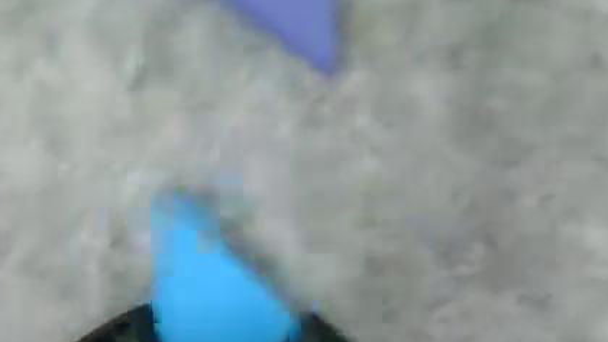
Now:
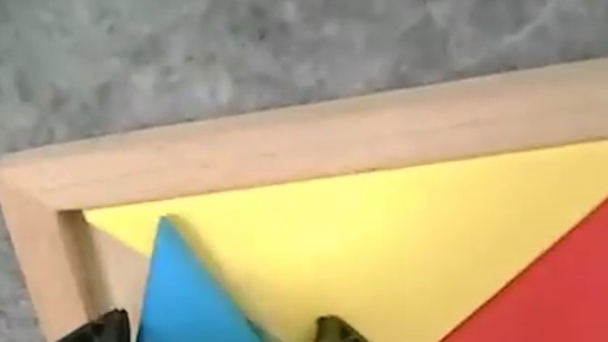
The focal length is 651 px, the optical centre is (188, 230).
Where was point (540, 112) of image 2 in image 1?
out of view
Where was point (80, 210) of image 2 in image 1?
out of view
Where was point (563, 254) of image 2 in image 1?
out of view
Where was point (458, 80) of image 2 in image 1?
out of view
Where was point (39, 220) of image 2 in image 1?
out of view
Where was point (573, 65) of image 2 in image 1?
out of view
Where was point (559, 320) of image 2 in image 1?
out of view
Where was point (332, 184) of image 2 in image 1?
out of view
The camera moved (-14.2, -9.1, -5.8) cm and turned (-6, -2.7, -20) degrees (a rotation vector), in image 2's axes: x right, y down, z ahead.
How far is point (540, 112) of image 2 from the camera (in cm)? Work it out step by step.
Same point in image 1: out of view, so can't triangulate
Estimated depth ≈ 10.4 cm
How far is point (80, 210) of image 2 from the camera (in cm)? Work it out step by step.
Same point in image 1: out of view, so can't triangulate
Estimated depth ≈ 12.2 cm
